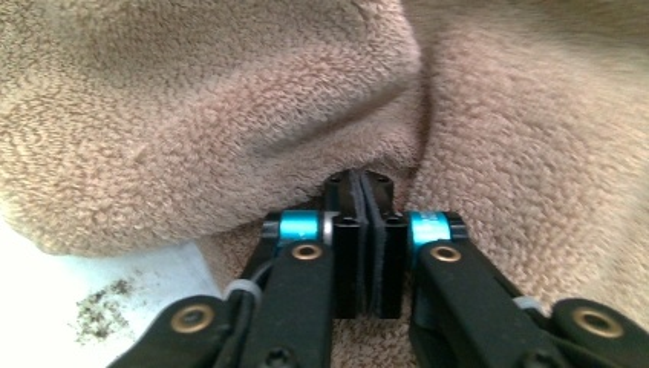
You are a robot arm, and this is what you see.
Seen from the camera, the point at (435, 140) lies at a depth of 105 mm.
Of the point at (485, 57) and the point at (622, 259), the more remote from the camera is the point at (485, 57).
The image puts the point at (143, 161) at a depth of 92 mm.
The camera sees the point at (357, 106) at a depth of 99 mm.
